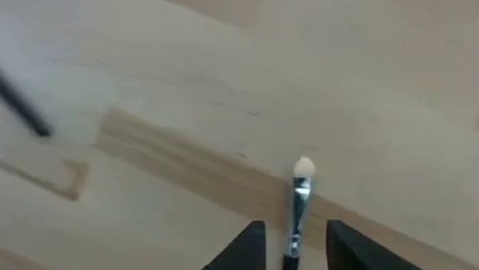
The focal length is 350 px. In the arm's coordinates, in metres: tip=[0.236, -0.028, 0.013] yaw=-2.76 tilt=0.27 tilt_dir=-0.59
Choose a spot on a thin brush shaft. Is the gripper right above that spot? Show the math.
Thin brush shaft: pixel (290, 261)
Where the gripper would land: (306, 217)
Offset right in the picture ≈ -0.006 m
Offset up in the picture ≈ -0.018 m
Picture right, in the arm's axes = (cos(yaw), sin(yaw)) = (cos(-2.76), sin(-2.76)) = (-0.928, -0.372)
Picture up, in the arm's axes = (-sin(yaw), cos(yaw)) = (0.372, -0.928)
Move = offset right * picture right + offset up * picture up = -0.006 * (-0.928, -0.372) + (-0.018) * (0.372, -0.928) = (-0.001, 0.019) m
Target = tip + move = (0.236, -0.028) + (-0.001, 0.019) = (0.235, -0.009) m
Length of the move = sqrt((-0.001)^2 + 0.019^2) = 0.019 m
Lined up (within 0.02 m)? 0.019 < 0.02, so yes
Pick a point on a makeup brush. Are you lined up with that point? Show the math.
Makeup brush: pixel (303, 172)
Where the gripper would land: (306, 217)
Offset right in the picture ≈ -0.001 m
Offset up in the picture ≈ 0.018 m
Picture right, in the arm's axes = (cos(yaw), sin(yaw)) = (cos(-2.76), sin(-2.76)) = (-0.928, -0.372)
Picture up, in the arm's axes = (-sin(yaw), cos(yaw)) = (0.372, -0.928)
Move = offset right * picture right + offset up * picture up = -0.001 * (-0.928, -0.372) + 0.018 * (0.372, -0.928) = (0.008, -0.016) m
Target = tip + move = (0.236, -0.028) + (0.008, -0.016) = (0.244, -0.044) m
Length of the move = sqrt(0.008^2 + (-0.016)^2) = 0.018 m
Lined up (within 0.02 m)? 0.018 < 0.02, so yes
